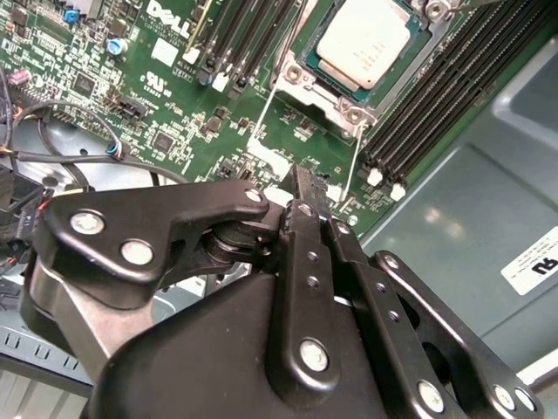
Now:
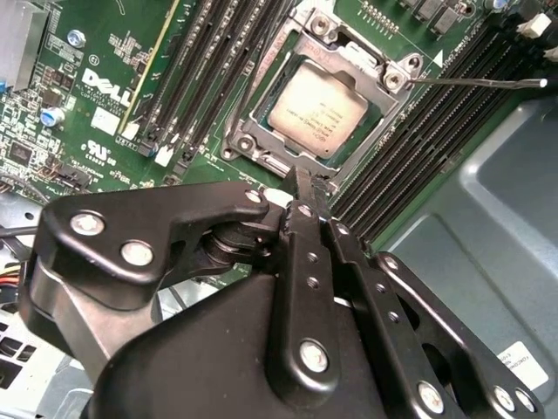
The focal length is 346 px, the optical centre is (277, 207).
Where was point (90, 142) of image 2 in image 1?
[149, 74]
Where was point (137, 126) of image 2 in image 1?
[197, 51]
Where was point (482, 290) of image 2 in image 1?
[519, 195]
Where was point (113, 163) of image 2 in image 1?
[169, 95]
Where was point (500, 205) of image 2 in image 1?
[533, 125]
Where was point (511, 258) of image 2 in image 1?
[547, 163]
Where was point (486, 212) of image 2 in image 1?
[521, 132]
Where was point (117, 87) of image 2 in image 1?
[178, 18]
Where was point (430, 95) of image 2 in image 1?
[467, 26]
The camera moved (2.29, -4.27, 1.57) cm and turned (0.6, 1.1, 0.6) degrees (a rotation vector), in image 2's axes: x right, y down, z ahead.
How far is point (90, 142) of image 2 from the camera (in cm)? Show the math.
Same point in image 1: (149, 74)
Lens distortion: small
With the camera's turn undone = (149, 74) rotated by (-0.6, -1.1, -0.6) degrees = (141, 79)
Parallax in y = 79 - 142 = -63 px
Pixels from centre = 79 - 207 = -128 px
Depth = (focal length * move down - pixels from centre * move ahead) / parallax = (346 * (-4.27) - (-128) * 1.57) / (-63) = (-1477.42 - (-200.96)) / (-63) = -1276.46 / (-63) = 20.3 cm
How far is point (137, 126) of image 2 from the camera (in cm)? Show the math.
Same point in image 1: (197, 51)
Lens distortion: small
With the camera's turn undone = (197, 51) rotated by (-0.6, -1.1, -0.6) degrees = (189, 56)
Parallax in y = 56 - 126 = -70 px
Pixels from centre = 56 - 207 = -151 px
Depth = (focal length * move down - pixels from centre * move ahead) / parallax = (346 * (-4.27) - (-151) * 1.57) / (-70) = (-1477.42 - (-237.07)) / (-70) = -1240.35 / (-70) = 17.7 cm
